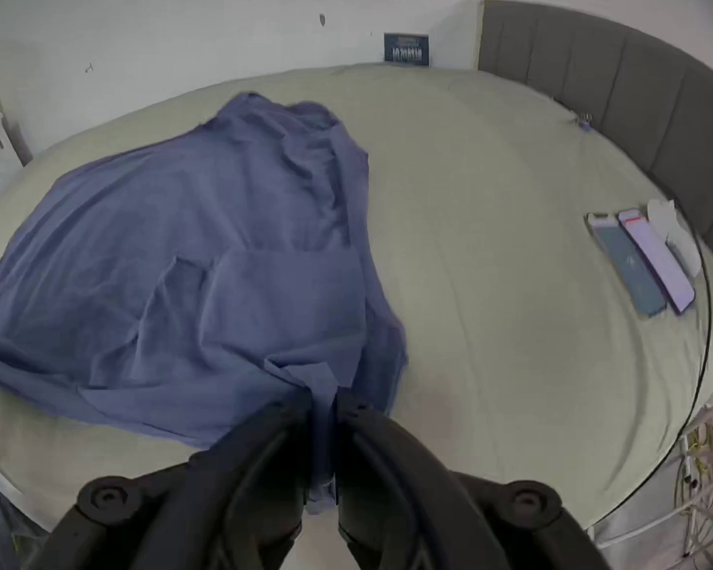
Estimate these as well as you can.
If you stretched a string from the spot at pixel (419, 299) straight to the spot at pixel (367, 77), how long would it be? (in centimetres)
Roughly 65.9 cm in a straight line.

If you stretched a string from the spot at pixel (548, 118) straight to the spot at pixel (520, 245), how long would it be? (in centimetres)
Roughly 41.3 cm in a straight line.

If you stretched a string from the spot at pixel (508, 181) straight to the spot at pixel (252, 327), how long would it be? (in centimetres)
Roughly 31.2 cm in a straight line.

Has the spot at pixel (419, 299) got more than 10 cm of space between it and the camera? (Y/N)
Y

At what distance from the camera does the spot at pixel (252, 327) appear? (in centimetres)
17.2 cm.

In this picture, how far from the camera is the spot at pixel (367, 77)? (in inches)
It's about 23.0 in away.

